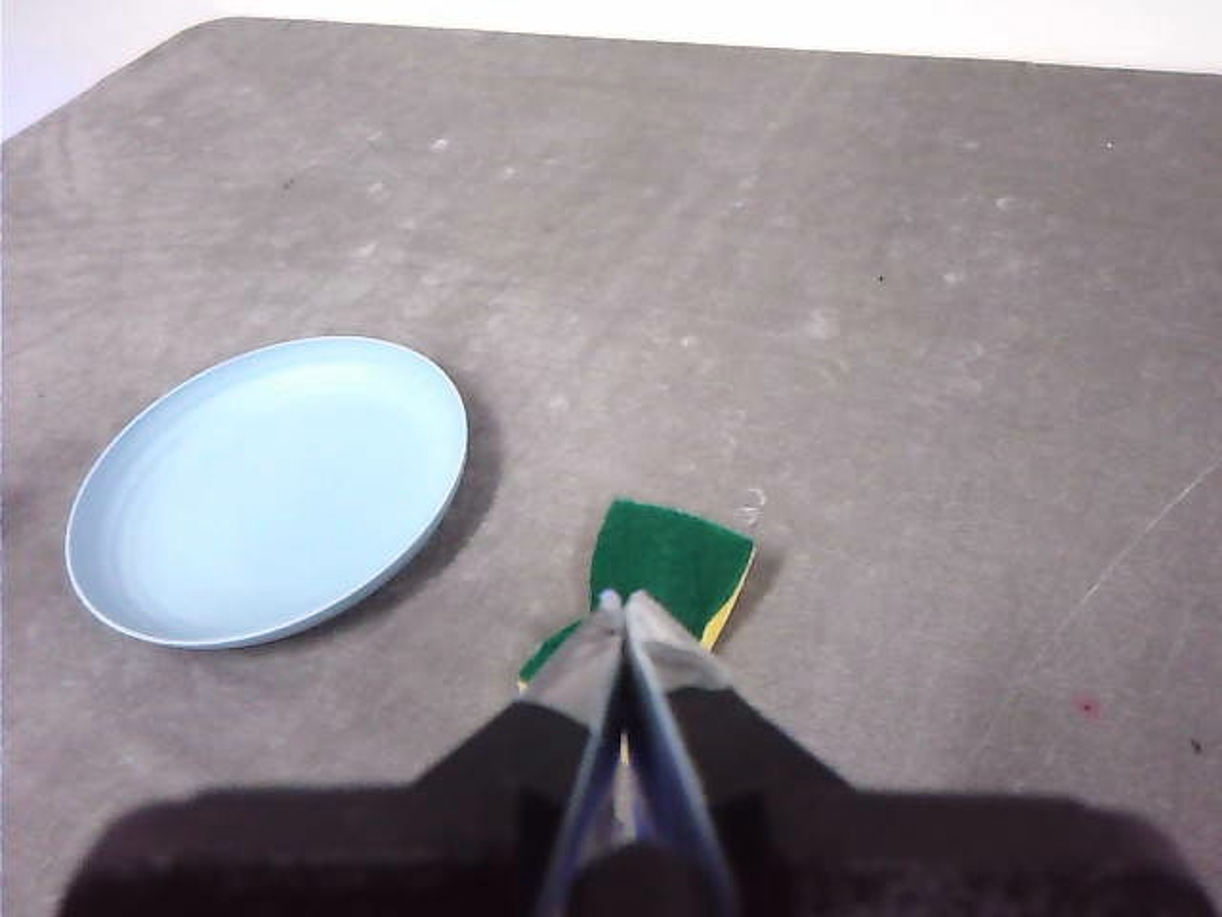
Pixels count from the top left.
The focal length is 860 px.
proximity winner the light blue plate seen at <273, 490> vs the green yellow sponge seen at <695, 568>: the green yellow sponge
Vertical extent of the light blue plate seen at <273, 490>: 2.6 centimetres
